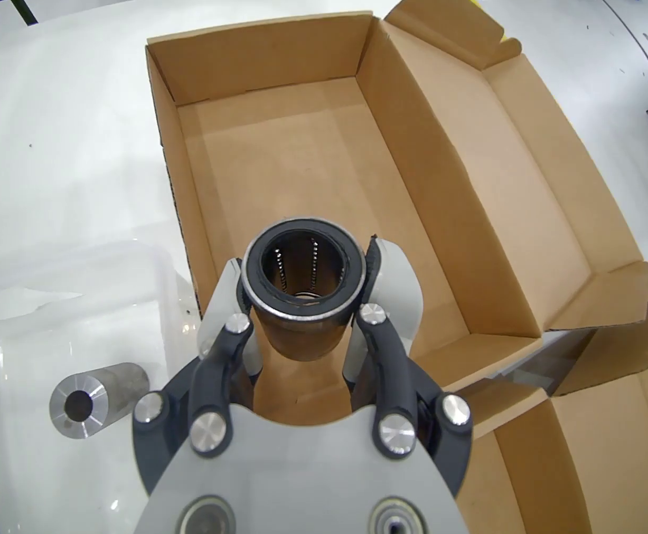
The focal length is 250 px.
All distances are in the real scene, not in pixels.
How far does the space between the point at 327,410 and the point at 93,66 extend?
42.0cm

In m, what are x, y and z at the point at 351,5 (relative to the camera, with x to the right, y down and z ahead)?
(0.038, -0.357, 0.312)

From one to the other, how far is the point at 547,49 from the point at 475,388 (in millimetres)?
2227

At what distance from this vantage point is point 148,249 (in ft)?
0.393

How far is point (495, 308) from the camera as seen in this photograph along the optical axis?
0.657 feet

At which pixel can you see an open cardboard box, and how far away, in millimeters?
(301,148), 249 millimeters

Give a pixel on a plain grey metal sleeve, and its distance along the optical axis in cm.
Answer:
(97, 398), 14.0 cm

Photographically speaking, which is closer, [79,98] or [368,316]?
[368,316]

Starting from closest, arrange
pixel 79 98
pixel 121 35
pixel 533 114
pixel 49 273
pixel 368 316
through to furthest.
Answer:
1. pixel 368 316
2. pixel 49 273
3. pixel 79 98
4. pixel 121 35
5. pixel 533 114

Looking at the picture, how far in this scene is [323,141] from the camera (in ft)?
0.834

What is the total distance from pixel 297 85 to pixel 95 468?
391 mm

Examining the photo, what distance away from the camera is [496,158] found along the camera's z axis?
230 mm

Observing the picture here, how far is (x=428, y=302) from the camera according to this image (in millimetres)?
233

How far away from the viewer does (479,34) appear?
0.267m

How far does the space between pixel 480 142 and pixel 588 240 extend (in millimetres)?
196

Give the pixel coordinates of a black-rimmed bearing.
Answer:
(304, 270)

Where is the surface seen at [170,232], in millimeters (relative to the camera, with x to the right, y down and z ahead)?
(-137, -30, 217)

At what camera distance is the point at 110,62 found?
0.245m

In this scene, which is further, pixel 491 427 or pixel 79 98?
pixel 79 98

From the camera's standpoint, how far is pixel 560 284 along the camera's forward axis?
214 mm
